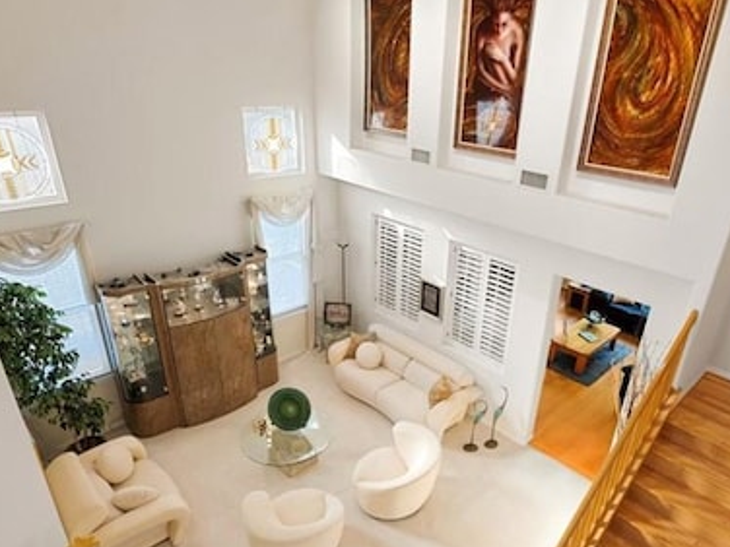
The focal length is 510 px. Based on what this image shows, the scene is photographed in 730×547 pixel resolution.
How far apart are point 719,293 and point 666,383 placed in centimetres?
105

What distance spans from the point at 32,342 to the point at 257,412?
9.20 ft

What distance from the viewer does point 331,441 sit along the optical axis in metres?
6.18

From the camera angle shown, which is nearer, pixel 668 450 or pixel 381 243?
pixel 668 450

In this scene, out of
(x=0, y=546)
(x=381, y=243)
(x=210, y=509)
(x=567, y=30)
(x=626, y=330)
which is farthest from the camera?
(x=626, y=330)

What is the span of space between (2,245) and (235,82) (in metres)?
3.19

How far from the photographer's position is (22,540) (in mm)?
3571

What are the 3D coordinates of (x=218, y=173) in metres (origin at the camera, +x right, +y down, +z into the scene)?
(-1.84, -1.26, 6.94)

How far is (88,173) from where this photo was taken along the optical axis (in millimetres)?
5998

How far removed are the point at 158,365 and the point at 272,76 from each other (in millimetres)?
4015

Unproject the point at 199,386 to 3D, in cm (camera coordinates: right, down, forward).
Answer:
(-209, 150, 671)

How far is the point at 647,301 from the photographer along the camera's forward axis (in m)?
4.72

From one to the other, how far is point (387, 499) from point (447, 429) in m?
1.83

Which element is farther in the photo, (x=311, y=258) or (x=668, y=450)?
(x=311, y=258)

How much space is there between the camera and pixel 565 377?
7974 millimetres

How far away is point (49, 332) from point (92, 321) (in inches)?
37.5

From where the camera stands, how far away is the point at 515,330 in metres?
6.12

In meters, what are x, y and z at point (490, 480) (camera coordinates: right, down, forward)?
(1.53, 2.51, 5.79)

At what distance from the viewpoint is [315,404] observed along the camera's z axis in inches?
285

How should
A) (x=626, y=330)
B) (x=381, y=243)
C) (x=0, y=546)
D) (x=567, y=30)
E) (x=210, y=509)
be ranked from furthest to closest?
(x=626, y=330) → (x=381, y=243) → (x=210, y=509) → (x=567, y=30) → (x=0, y=546)

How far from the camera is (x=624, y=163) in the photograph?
458 cm

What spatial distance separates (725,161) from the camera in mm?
3772

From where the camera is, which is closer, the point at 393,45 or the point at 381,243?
the point at 393,45
